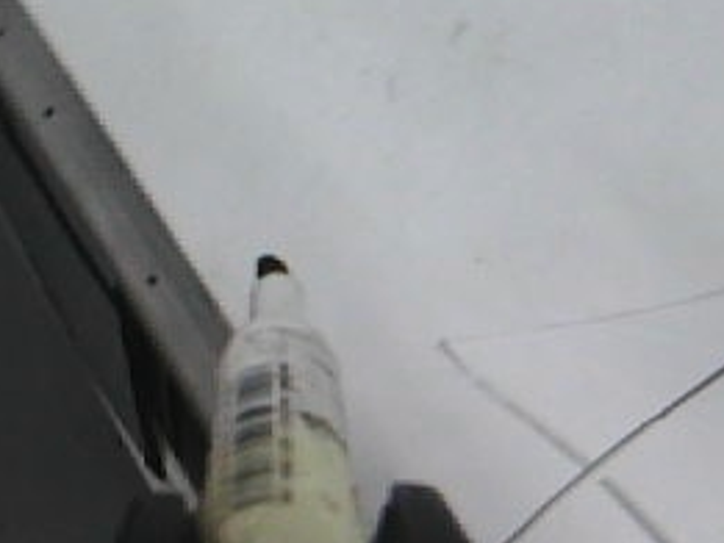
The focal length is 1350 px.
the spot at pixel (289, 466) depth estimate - 11.3 centimeters
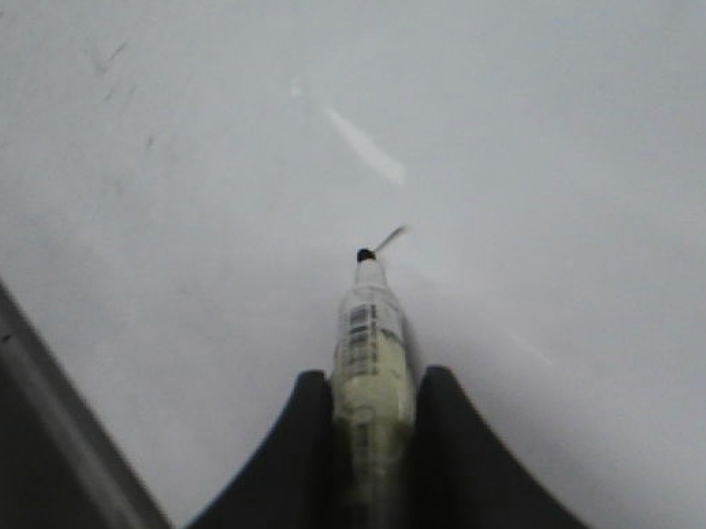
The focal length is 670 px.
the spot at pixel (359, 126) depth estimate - 18.2 centimeters
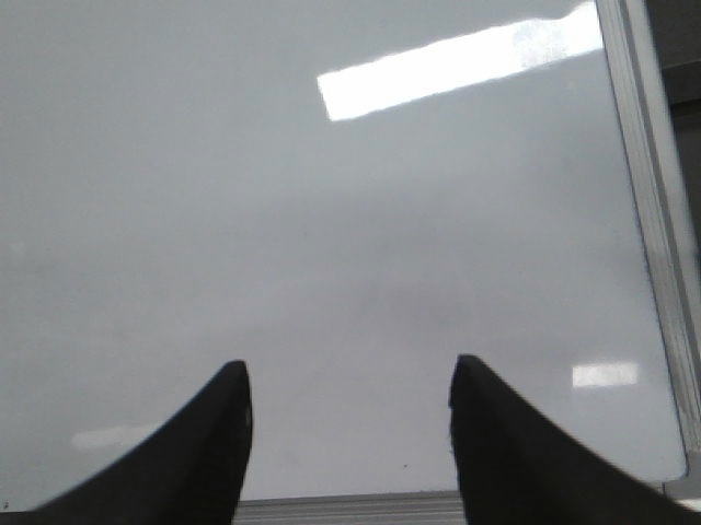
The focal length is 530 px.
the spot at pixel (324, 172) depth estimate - 27.6 centimeters
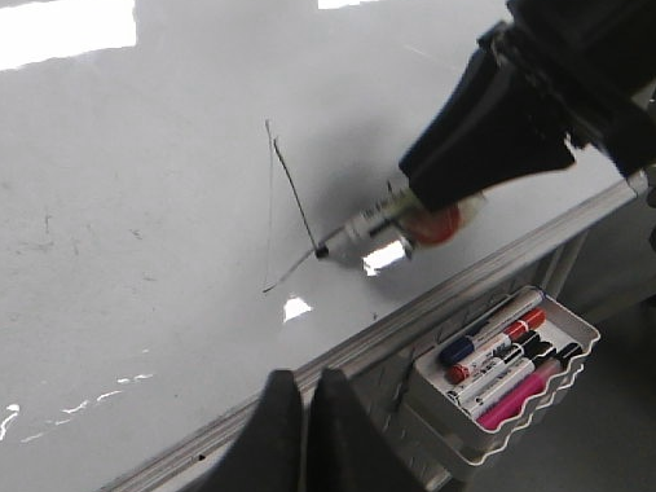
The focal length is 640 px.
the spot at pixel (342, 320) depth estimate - 33.3 centimeters
